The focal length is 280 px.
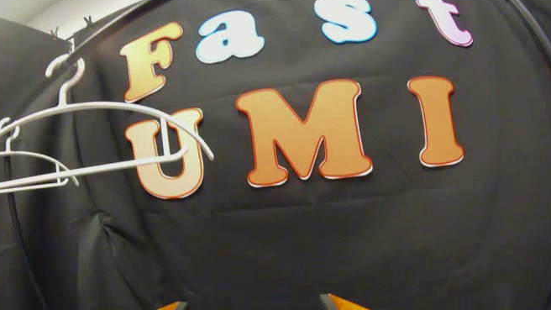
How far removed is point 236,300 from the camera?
2.744 ft

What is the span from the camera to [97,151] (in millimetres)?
914

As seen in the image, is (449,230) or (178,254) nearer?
(449,230)

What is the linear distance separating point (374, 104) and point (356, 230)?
1.466 feet

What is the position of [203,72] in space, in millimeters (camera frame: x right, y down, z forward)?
(-243, -336, 885)

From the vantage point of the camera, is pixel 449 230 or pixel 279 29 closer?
pixel 449 230

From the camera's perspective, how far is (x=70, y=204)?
75.5 centimetres

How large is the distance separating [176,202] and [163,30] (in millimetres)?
797

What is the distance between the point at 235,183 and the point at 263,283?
15.86 inches

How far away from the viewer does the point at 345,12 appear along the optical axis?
0.847 meters

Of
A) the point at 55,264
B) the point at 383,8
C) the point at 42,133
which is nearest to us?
the point at 55,264

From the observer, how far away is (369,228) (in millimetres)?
767

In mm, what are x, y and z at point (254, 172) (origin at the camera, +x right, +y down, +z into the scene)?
(-64, 60, 807)

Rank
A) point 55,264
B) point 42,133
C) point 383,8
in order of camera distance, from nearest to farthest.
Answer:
1. point 55,264
2. point 42,133
3. point 383,8

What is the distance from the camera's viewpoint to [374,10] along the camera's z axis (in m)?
0.833

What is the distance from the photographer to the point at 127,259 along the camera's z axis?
2.835 ft

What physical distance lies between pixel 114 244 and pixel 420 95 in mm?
1270

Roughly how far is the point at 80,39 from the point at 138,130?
80.1 cm

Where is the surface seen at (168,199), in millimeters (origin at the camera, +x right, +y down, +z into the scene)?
(-371, 170, 865)

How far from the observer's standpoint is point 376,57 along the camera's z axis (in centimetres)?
81.3

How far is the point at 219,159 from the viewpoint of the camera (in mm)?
834

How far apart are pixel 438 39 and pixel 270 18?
2.083 feet
